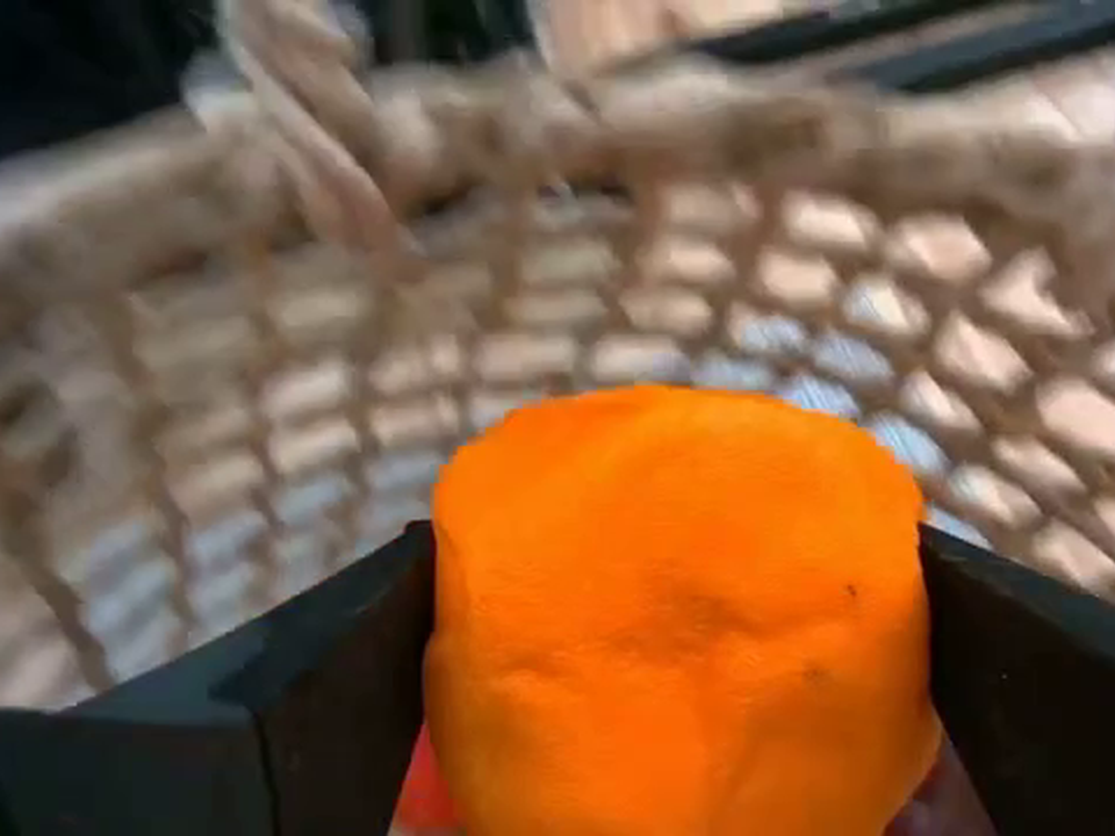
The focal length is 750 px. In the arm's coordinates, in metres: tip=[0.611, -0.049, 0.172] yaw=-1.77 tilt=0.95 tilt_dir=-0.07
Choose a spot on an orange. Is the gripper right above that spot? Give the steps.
Orange: at (672, 616)
Going straight down, the gripper lands at: (682, 549)
Error right in the picture ≈ -0.001 m
Error up in the picture ≈ -0.015 m
Picture right, in the arm's axes = (cos(yaw), sin(yaw)) = (cos(-1.77), sin(-1.77)) = (-0.198, -0.980)
Picture up, in the arm's axes = (-sin(yaw), cos(yaw)) = (0.980, -0.198)
Move = error right × picture right + error up × picture up = -0.001 × (-0.198, -0.980) + (-0.015) × (0.980, -0.198) = (-0.015, 0.004) m
Target = tip + move = (0.611, -0.049) + (-0.015, 0.004) = (0.596, -0.045) m
Distance to move = √((-0.015)² + 0.004²) = 0.016 m
Lined up (within 0.02 m)? 0.016 < 0.02, so yes
